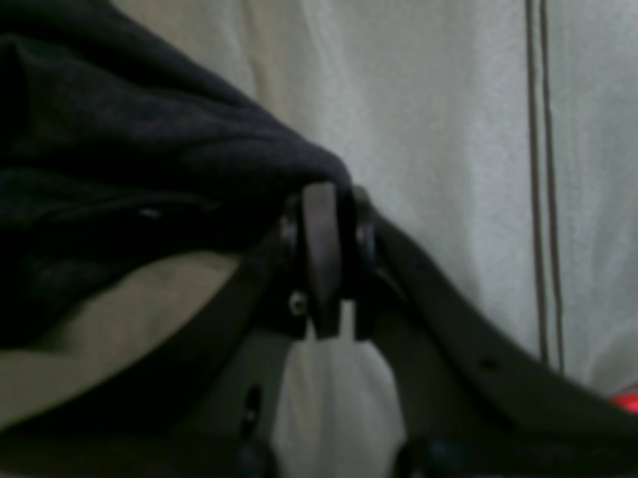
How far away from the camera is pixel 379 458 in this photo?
155 millimetres

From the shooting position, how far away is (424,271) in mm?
79

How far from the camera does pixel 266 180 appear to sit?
0.132 meters

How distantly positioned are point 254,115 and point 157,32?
5.9 cm

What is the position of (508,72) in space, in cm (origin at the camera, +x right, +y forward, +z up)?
(8.8, 16.3, 7.7)

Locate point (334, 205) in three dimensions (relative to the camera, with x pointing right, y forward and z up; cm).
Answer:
(0.5, 10.0, 0.9)

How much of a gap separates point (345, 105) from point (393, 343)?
112mm

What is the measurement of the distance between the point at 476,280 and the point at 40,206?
0.174 m

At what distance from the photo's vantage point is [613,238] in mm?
162

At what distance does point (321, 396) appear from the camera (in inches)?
6.07

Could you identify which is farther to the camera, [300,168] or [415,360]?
[300,168]

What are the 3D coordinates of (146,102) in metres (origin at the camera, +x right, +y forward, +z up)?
(-0.062, 0.135, 0.049)

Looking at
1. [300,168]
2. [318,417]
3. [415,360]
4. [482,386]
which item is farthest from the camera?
[318,417]

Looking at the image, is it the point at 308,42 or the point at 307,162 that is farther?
the point at 308,42

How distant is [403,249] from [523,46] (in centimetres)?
14.2

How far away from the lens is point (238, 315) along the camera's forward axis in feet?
0.226

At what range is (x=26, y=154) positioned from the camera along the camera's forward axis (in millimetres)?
142

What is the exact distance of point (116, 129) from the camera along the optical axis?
0.132m

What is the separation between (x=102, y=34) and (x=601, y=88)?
0.215m

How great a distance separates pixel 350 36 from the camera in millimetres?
160

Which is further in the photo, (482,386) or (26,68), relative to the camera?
(26,68)

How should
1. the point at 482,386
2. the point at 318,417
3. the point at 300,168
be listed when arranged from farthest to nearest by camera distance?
the point at 318,417 > the point at 300,168 > the point at 482,386
